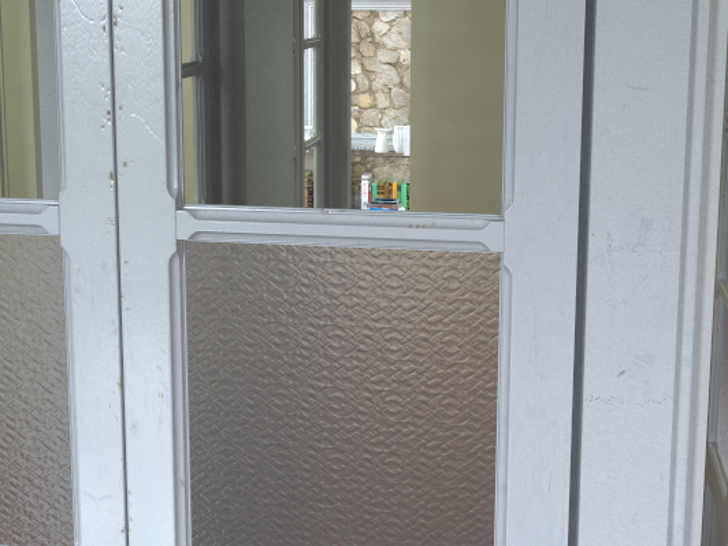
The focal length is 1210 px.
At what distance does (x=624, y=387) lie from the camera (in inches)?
51.0

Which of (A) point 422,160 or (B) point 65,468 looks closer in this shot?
(A) point 422,160

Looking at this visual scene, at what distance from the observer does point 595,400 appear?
1.31m

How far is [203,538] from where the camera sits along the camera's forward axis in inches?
57.1

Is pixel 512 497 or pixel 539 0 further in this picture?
pixel 512 497

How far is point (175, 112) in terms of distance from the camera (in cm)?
133

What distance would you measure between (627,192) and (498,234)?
0.14m

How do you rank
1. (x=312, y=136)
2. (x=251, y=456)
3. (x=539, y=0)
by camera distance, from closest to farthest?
(x=539, y=0) → (x=312, y=136) → (x=251, y=456)

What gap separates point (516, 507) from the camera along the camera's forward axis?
136 centimetres

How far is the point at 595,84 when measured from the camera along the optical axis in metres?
1.23

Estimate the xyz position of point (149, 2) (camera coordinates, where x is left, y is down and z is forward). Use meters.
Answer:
(0.23, -0.29, 1.30)

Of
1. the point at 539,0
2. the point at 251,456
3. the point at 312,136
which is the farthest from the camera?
the point at 251,456

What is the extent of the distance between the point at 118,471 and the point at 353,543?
287 millimetres

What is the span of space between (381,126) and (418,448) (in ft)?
1.20

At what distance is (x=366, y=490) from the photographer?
1.40m

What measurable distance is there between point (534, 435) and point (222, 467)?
1.20 feet

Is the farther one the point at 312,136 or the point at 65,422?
the point at 65,422

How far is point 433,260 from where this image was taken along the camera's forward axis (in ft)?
4.35

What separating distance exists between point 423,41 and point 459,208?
18cm

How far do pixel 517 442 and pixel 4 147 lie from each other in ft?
2.19

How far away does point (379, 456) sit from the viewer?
1.39m

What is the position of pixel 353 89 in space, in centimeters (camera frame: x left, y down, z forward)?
(1, -20, 130)

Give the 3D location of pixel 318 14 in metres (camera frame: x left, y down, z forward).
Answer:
(0.05, -0.28, 1.29)
